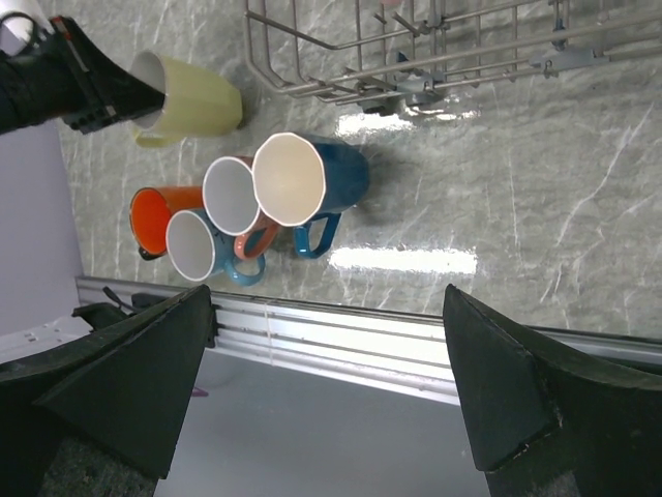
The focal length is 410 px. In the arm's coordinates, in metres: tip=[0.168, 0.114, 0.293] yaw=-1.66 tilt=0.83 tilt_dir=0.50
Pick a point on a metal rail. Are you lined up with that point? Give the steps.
Metal rail: pixel (341, 337)
Going straight down, the gripper lands at: (492, 209)
Error right in the image ≈ -0.166 m
Error up in the image ≈ -0.168 m
Image right, in the arm's axes = (cos(yaw), sin(yaw)) = (cos(-1.66), sin(-1.66)) = (-0.089, -0.996)
Image up, in the arm's axes = (-sin(yaw), cos(yaw)) = (0.996, -0.089)
Move = error right × image right + error up × image up = -0.166 × (-0.089, -0.996) + (-0.168) × (0.996, -0.089) = (-0.153, 0.180) m
Goal = tip + move = (0.168, 0.114) + (-0.153, 0.180) = (0.015, 0.294) m
Length of the move = √((-0.153)² + 0.180²) = 0.236 m
Lined up (within 0.02 m)? 0.236 ≥ 0.02, so no
